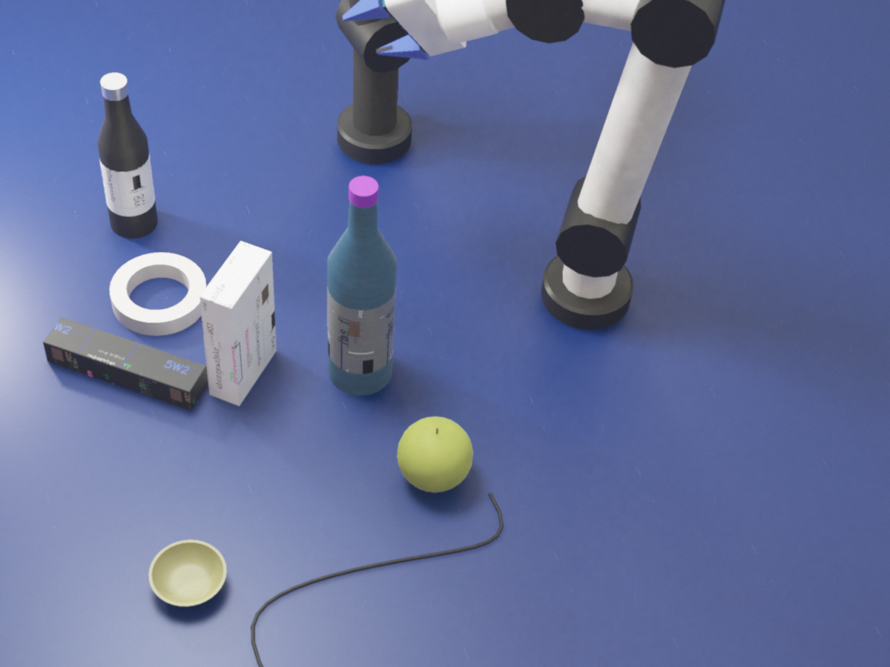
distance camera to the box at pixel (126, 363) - 5.6 feet
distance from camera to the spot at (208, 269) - 6.1 feet
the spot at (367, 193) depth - 5.0 feet
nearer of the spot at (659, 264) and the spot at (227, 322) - The spot at (227, 322)
